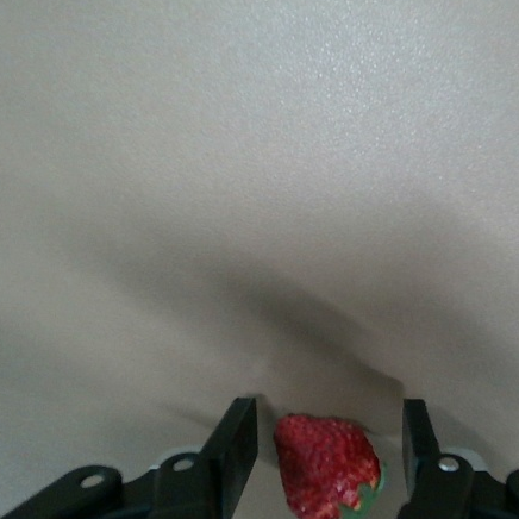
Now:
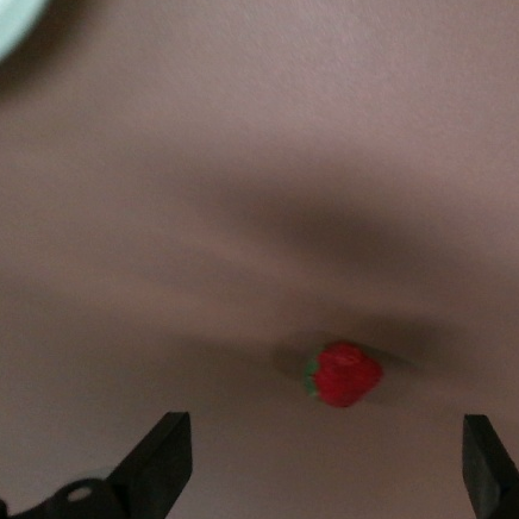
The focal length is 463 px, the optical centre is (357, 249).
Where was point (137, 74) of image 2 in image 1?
out of view
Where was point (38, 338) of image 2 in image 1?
out of view
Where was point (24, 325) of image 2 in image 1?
out of view
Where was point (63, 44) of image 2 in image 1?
out of view
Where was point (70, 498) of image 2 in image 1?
on the gripper
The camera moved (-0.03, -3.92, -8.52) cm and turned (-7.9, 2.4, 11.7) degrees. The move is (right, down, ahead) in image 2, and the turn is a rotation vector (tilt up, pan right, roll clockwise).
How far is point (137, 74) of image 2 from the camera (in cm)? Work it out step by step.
In image 1: out of view, so can't triangulate
Estimated depth: about 19.7 cm
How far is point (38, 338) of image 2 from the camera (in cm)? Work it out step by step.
In image 1: out of view, so can't triangulate
Estimated depth: about 22.6 cm
